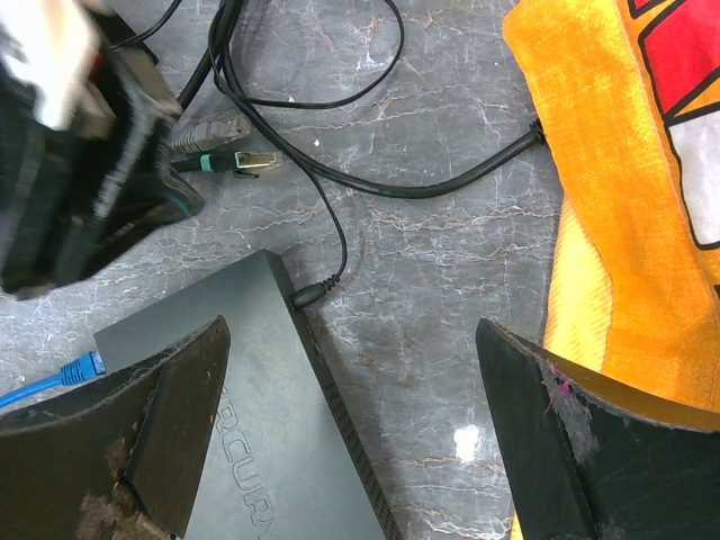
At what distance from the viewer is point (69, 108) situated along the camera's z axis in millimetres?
107

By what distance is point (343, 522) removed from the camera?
193 mm

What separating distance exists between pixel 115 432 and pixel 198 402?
0.042m

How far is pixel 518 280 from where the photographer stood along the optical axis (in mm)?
214

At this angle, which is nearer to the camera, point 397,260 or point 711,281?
point 711,281

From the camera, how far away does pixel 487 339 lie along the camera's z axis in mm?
139

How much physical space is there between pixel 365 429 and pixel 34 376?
19.4cm

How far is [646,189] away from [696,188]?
0.017 metres

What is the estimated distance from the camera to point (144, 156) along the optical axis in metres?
0.135

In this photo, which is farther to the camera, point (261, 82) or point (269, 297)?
point (261, 82)

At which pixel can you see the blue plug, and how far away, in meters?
(82, 369), 0.228 meters

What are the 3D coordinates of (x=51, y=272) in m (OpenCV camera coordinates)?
(-0.112, 0.001, 0.158)

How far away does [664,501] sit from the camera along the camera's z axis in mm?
61

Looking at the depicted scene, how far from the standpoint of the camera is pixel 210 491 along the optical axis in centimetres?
20.5

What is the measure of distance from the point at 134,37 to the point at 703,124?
26.8 centimetres

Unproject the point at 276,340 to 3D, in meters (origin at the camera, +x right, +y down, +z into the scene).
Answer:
(-0.038, 0.032, 0.204)

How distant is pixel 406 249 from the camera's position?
22.5 centimetres

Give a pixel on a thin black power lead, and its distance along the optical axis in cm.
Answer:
(309, 295), 21.2 cm

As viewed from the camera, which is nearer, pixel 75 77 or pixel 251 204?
pixel 75 77
